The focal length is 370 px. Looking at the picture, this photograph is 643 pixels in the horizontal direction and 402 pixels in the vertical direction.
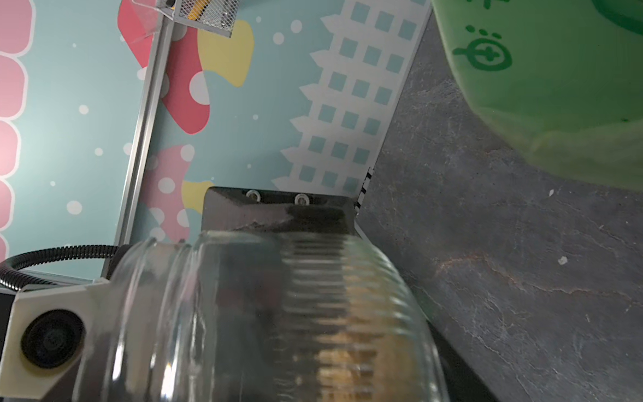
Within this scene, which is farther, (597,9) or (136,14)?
(136,14)

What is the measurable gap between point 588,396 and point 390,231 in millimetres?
301

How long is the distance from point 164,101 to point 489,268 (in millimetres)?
537

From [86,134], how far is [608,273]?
0.707m

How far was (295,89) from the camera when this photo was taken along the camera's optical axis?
67.5cm

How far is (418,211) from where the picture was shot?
0.571 meters

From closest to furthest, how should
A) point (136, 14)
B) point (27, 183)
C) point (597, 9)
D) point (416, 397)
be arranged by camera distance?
point (416, 397) → point (597, 9) → point (136, 14) → point (27, 183)

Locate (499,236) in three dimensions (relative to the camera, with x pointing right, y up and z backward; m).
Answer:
(0.186, -0.032, -0.448)

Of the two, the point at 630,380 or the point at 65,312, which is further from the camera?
the point at 630,380

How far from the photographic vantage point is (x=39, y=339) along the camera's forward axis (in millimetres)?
125

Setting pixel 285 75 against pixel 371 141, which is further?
pixel 371 141

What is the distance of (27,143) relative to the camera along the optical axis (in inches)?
22.08

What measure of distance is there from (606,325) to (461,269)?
149mm

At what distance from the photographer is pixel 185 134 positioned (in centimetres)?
64.3

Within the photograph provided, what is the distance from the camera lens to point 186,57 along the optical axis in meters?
0.588

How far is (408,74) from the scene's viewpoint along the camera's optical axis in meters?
0.646

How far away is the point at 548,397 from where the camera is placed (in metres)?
0.384

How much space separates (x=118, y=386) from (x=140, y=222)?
696 mm

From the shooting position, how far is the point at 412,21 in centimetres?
69.4

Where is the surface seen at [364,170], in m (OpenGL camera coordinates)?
(0.081, 0.064, -0.789)

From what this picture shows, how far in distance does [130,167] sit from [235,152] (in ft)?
0.644

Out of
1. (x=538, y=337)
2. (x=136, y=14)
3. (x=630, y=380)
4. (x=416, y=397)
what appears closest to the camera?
(x=416, y=397)

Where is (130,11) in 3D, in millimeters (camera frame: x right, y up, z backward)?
(-316, 293, -530)
